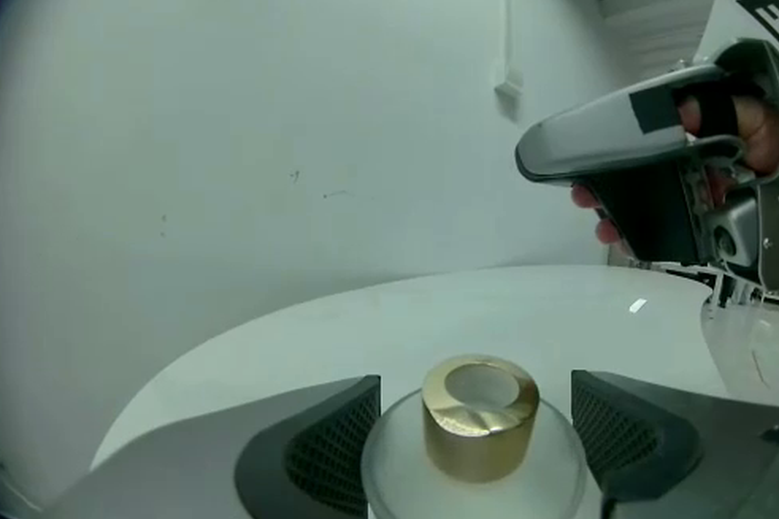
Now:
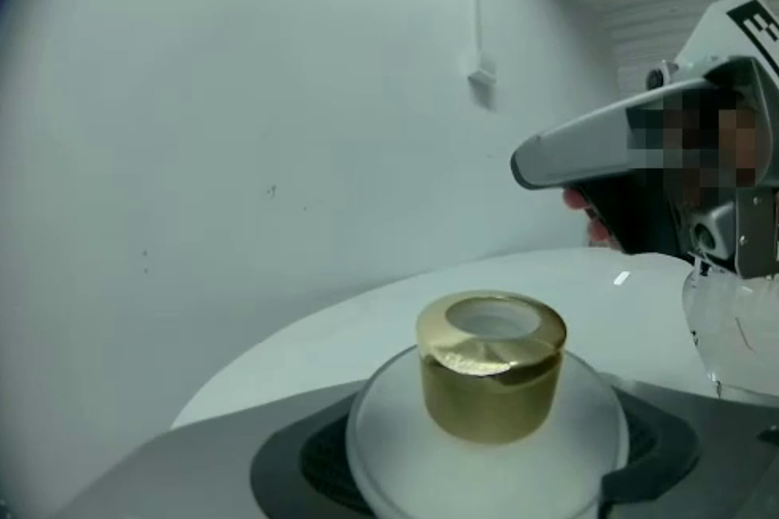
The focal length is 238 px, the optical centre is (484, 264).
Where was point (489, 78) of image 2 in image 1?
[516, 91]
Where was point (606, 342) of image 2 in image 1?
[618, 355]
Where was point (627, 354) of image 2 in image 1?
[639, 369]
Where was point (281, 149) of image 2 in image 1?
[309, 140]
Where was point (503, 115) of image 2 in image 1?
[528, 128]
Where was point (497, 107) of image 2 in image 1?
[522, 119]
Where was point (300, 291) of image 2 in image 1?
[312, 278]
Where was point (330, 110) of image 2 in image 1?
[360, 107]
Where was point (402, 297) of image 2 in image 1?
[411, 294]
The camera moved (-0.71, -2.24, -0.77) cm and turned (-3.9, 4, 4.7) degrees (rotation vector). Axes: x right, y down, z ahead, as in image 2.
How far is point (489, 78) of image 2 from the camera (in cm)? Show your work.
Same point in image 1: (516, 91)
Lens distortion: too large to triangulate
Depth ≈ 59.9 cm
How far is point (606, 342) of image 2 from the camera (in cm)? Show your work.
Same point in image 1: (618, 355)
Lens distortion: too large to triangulate
Depth ≈ 29.2 cm
